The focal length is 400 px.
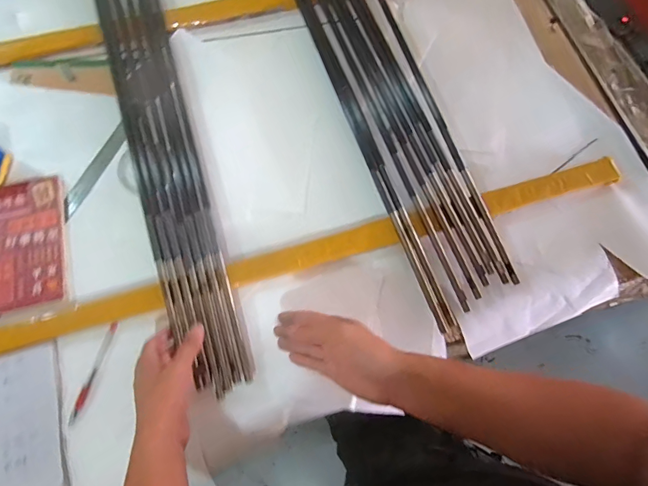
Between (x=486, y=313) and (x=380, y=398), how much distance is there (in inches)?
9.16

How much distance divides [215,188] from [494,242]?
1.344 feet

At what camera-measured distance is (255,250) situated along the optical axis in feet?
1.898

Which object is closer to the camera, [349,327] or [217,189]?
[349,327]

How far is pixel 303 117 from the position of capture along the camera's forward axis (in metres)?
0.638

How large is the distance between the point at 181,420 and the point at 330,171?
15.49 inches

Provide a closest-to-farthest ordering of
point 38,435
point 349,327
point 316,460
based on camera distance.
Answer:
point 349,327
point 38,435
point 316,460

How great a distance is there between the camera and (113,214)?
1.926 ft

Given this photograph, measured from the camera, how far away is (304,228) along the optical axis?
0.595m

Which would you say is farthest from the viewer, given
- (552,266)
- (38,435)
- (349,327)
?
(552,266)

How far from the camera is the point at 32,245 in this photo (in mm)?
561

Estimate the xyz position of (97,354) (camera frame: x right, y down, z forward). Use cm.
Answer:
(-31.3, 15.3, 52.6)

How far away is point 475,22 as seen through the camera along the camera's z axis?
720 mm

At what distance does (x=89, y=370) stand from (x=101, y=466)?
4.76 inches

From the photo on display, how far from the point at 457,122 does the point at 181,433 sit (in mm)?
581

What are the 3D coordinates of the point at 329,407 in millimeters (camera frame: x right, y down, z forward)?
(5, 211, 512)

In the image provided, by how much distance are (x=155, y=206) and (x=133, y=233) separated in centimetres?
6.1

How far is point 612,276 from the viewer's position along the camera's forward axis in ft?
1.920

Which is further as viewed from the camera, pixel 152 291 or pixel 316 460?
pixel 316 460

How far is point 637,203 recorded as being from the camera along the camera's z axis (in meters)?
0.617

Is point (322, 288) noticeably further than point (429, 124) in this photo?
No

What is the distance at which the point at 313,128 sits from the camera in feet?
2.075

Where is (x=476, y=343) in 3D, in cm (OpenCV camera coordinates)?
(20.7, 13.8, 56.1)
